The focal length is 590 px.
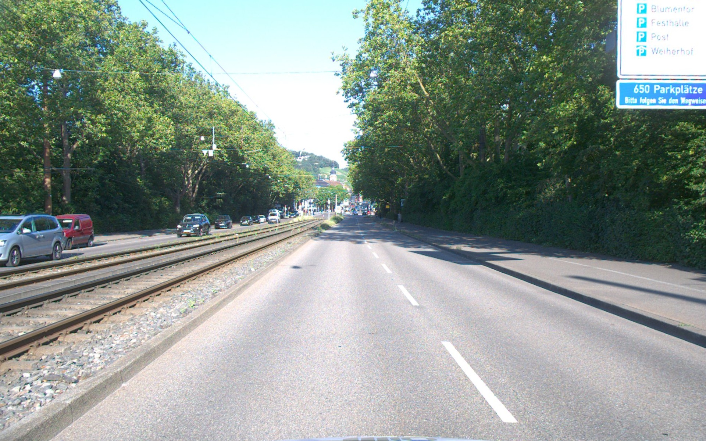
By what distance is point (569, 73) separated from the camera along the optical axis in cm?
1890

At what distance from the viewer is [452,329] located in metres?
8.00

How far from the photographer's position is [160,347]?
6500 mm

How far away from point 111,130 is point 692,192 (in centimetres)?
3506

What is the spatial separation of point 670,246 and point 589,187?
647 centimetres

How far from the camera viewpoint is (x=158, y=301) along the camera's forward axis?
9676 mm

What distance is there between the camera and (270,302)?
34.3 ft

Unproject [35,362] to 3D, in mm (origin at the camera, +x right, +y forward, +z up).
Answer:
(-3117, 5716, -1336)

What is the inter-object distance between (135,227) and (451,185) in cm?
2997

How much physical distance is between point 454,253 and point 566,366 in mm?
18557

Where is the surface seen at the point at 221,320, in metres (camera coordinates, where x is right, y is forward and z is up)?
(-1.97, 8.49, -1.41)

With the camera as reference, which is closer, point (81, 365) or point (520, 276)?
point (81, 365)

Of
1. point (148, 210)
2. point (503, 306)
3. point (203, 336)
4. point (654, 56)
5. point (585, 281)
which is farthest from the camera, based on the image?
point (148, 210)

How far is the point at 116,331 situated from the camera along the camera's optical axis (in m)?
7.16

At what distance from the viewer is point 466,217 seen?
148ft

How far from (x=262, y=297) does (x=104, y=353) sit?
5.01 metres

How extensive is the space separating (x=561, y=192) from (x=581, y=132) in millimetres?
6534

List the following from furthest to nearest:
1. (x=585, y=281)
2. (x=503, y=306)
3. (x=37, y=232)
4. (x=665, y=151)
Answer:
(x=37, y=232) > (x=665, y=151) > (x=585, y=281) > (x=503, y=306)

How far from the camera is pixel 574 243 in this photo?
23.2m

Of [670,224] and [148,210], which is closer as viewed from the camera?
[670,224]

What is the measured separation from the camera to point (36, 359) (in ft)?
18.9

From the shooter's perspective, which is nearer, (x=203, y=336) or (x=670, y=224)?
(x=203, y=336)

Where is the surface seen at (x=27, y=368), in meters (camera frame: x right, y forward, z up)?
(-3.10, 5.56, -1.36)
